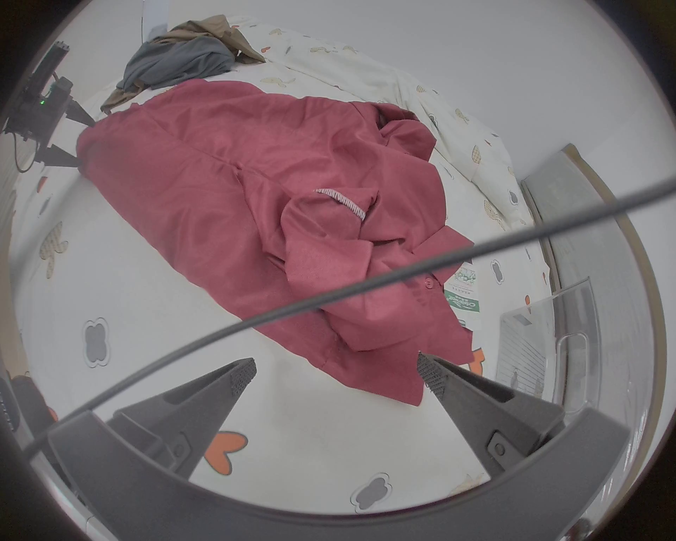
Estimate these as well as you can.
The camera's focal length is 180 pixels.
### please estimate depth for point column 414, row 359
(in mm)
Point column 414, row 359 sits about 143 millimeters away.

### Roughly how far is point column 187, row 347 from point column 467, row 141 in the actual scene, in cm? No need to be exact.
I get 60 centimeters.

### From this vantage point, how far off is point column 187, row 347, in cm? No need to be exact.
Depth: 11 centimeters.

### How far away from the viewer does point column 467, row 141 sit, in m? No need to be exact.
It's 0.32 meters away.

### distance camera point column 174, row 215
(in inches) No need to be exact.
The depth is 5 inches.

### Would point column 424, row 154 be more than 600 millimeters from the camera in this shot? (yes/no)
no

